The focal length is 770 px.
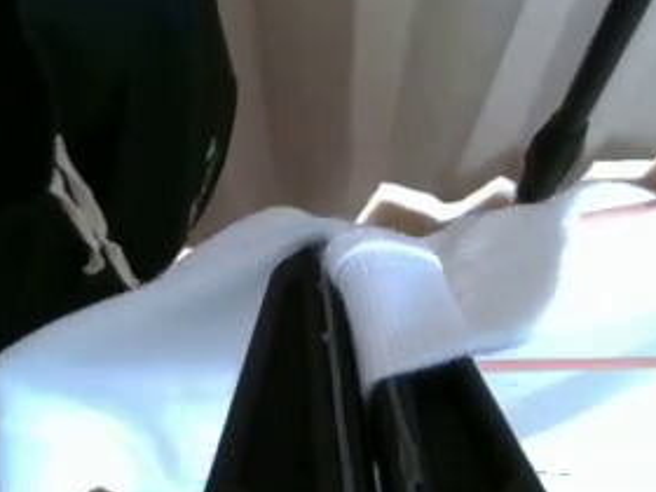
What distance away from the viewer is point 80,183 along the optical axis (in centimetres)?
41.8

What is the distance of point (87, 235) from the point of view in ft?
1.493

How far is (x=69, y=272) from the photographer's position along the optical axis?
1.527ft

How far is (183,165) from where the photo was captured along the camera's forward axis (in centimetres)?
58.3

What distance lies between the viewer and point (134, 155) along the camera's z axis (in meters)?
0.509
